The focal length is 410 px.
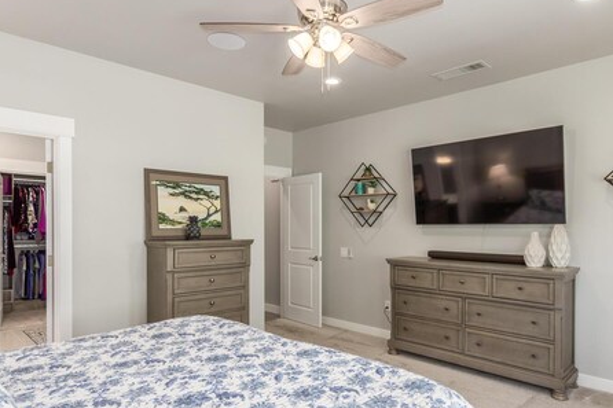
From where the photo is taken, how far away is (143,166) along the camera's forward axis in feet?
12.0

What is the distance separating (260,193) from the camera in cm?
444

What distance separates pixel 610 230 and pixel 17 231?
682cm

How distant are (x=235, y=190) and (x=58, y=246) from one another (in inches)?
64.5

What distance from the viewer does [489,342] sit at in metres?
3.28

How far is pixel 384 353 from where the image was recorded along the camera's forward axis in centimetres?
400

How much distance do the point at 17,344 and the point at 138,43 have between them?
3338 mm

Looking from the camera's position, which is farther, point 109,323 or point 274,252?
point 274,252

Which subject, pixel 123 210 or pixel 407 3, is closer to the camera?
pixel 407 3

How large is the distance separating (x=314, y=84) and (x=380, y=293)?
239cm

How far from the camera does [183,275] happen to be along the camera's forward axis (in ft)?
10.9

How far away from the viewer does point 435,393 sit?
1.32 meters

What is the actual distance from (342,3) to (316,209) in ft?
9.82

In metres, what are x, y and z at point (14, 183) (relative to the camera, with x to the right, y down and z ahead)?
(-3.84, -0.25, 5.65)

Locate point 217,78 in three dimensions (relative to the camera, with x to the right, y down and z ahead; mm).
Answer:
(-781, -1106, 3788)

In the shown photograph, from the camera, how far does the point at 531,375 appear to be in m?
3.02

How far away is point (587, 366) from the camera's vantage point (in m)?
3.15

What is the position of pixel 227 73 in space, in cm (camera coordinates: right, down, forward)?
(-67, -111, 364)

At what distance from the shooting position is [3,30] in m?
3.00

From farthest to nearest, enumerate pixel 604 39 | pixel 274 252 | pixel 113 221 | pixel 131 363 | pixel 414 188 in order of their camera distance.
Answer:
pixel 274 252
pixel 414 188
pixel 113 221
pixel 604 39
pixel 131 363

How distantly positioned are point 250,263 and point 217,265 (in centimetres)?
58

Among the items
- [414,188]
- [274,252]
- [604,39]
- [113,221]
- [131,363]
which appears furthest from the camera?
[274,252]

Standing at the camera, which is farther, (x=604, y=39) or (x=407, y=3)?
(x=604, y=39)
